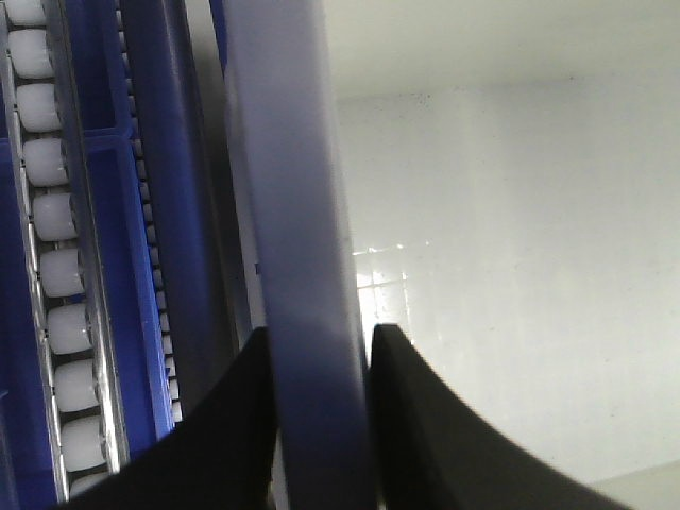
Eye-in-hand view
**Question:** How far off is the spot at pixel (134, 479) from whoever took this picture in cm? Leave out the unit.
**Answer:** 6.5

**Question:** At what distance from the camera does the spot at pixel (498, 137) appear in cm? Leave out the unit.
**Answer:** 32.1

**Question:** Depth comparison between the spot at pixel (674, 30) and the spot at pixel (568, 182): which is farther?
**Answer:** spot at pixel (568, 182)

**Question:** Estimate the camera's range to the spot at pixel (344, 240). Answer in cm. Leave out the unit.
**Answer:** 9.2

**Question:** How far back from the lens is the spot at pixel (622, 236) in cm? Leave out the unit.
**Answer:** 33.1

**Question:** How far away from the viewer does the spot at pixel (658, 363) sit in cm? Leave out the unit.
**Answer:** 32.8

